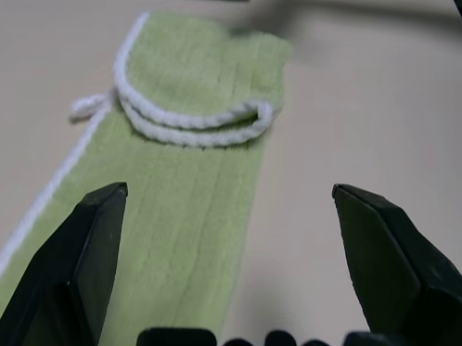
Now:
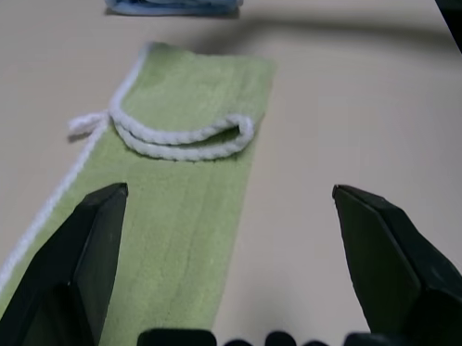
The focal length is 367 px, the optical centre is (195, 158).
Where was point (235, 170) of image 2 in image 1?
[246, 158]
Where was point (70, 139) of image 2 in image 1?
[72, 120]
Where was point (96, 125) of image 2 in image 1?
[100, 107]
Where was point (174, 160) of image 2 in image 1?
[184, 147]
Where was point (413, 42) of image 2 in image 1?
[431, 31]
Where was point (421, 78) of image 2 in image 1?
[440, 69]
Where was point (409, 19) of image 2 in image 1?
[427, 8]
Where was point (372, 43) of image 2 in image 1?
[389, 30]
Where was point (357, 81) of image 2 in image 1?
[374, 69]
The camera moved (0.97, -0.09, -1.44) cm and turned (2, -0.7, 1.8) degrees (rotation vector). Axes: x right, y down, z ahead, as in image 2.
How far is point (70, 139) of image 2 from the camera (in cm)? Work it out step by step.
In image 1: (72, 120)
Lens distortion: small
With the camera's turn undone = (72, 120) rotated by (-2, 0.7, -1.8) degrees = (76, 137)
Disparity in x = 76 - 70 = 6 px, too small to triangulate
Estimated depth: about 29.6 cm
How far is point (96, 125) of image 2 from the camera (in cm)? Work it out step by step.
In image 1: (100, 107)
Lens distortion: small
With the camera's turn undone = (100, 107) rotated by (-2, 0.7, -1.8) degrees = (104, 123)
Disparity in x = 104 - 96 = 8 px, too small to triangulate
Estimated depth: about 30.0 cm
